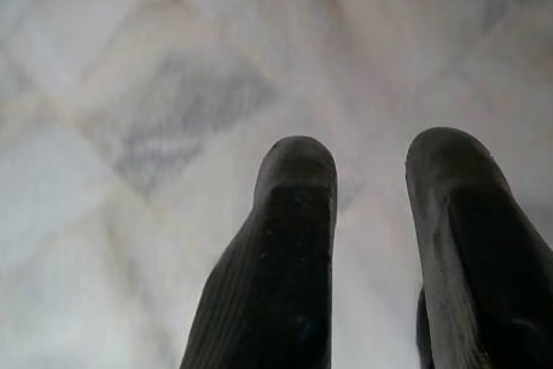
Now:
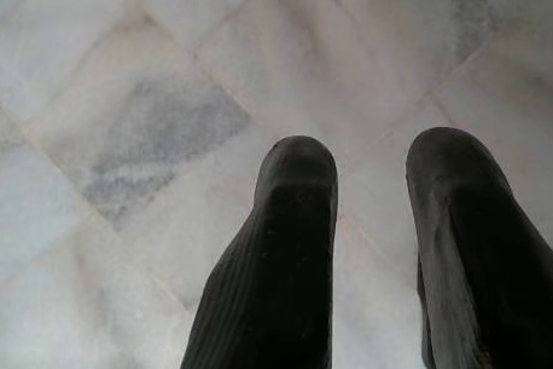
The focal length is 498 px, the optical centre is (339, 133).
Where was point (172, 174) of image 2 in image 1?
[200, 147]
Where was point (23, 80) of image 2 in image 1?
[55, 57]
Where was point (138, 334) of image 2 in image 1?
[167, 303]
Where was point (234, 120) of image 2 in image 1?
[261, 94]
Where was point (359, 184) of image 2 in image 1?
[384, 154]
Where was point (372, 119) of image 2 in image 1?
[397, 90]
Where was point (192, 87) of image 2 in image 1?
[219, 61]
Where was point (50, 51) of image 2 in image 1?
[81, 28]
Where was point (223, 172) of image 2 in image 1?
[251, 144]
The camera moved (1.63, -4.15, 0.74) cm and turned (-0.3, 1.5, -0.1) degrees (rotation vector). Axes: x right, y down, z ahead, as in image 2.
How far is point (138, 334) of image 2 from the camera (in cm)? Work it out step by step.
Same point in image 1: (167, 303)
Lens distortion: small
Without the rotation = (167, 303) rotated by (0.3, -1.5, 0.1) degrees = (152, 301)
Disparity in y = 301 - 334 = -33 px
Pixels from centre = 301 - 133 = 168 px
Depth = (focal length * move down - pixels from centre * move ahead) / disparity = (498 * (-4.15) - 168 * 0.74) / (-33) = (-2066.7 - 124.32) / (-33) = -2191.02 / (-33) = 66.4 cm
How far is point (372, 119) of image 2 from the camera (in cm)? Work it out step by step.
Same point in image 1: (397, 90)
Lens distortion: small
Without the rotation = (397, 90) rotated by (0.3, -1.5, 0.1) degrees = (384, 88)
Disparity in y = 88 - 119 = -31 px
Pixels from centre = 88 - 133 = -45 px
Depth = (focal length * move down - pixels from centre * move ahead) / disparity = (498 * (-4.15) - (-45) * 0.74) / (-31) = (-2066.7 - (-33.3)) / (-31) = -2033.4 / (-31) = 65.6 cm
